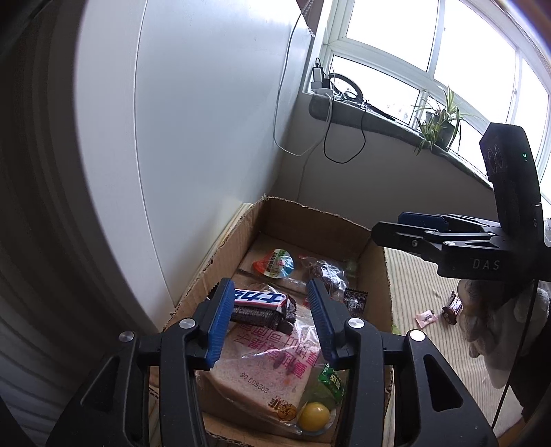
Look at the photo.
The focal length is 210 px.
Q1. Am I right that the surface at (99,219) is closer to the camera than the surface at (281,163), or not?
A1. Yes

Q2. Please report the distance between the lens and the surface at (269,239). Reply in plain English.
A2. I'd say 30.2 cm.

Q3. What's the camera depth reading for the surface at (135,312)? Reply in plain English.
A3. Approximately 13.8 cm.

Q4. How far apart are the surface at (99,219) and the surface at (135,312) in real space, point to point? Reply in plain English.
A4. Somewhere around 9.8 cm.

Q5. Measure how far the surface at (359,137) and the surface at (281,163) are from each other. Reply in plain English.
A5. About 27.6 cm.

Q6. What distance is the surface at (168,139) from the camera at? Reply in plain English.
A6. The depth is 12.5 cm.

